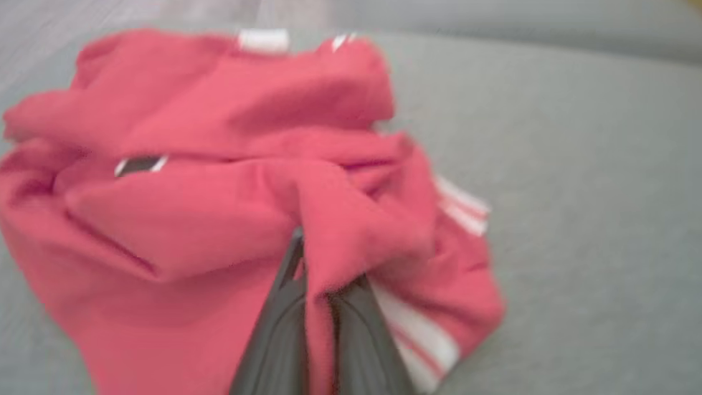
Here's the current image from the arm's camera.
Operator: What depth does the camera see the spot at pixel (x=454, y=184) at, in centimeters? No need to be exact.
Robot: It's about 19 cm away.
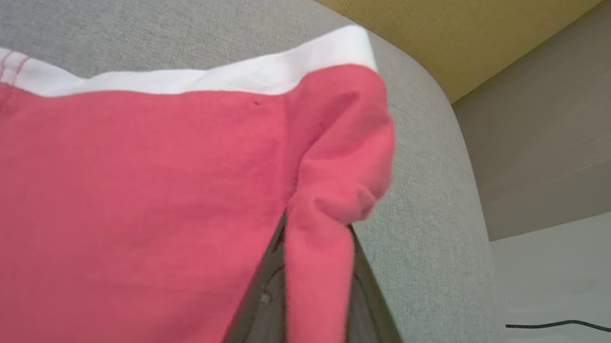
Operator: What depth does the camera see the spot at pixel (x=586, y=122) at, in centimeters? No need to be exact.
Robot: It's about 37 cm away.
